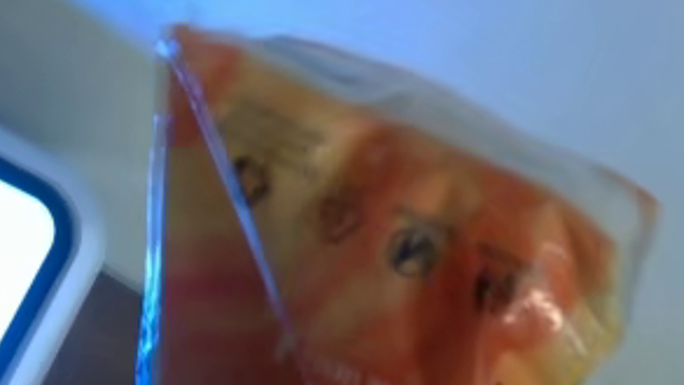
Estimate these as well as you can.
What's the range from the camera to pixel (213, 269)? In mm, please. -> About 86 millimetres.
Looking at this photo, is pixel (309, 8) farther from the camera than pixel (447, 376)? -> Yes.
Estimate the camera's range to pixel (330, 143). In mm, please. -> About 79 millimetres.
